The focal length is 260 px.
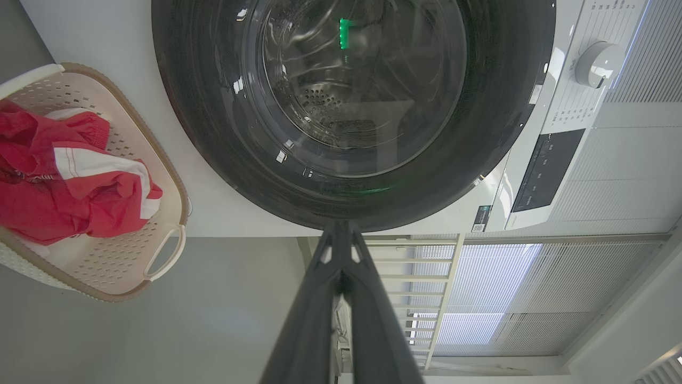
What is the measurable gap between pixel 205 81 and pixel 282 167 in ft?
0.588

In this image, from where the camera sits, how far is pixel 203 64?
0.382 m

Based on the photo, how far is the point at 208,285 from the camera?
768 mm

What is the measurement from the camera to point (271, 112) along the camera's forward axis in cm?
43.4

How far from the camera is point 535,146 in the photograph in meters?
0.516

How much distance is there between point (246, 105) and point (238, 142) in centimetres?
6.3

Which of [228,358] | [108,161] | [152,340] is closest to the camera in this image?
[108,161]

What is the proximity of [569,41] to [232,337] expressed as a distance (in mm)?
1212

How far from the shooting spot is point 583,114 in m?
0.490

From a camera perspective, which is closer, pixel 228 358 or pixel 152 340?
pixel 152 340

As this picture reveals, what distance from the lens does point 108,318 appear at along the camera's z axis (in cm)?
44.7

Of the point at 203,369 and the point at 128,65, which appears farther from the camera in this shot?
the point at 203,369

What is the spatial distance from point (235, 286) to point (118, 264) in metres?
0.532

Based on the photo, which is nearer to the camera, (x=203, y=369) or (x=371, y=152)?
(x=371, y=152)

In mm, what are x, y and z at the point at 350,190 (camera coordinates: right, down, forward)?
(19, -22, 499)

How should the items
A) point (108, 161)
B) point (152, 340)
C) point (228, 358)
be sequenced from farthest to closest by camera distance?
point (228, 358) > point (152, 340) > point (108, 161)

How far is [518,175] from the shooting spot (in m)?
0.547

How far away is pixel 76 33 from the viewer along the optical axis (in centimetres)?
37.4

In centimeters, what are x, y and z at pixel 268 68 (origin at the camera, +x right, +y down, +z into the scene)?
(-11.3, -20.8, 39.8)

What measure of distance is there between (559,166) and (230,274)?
99.1 centimetres

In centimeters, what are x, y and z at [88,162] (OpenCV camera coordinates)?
(-35.6, -5.5, 34.7)

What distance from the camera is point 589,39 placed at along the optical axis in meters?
0.424

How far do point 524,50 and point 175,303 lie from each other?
2.773 feet
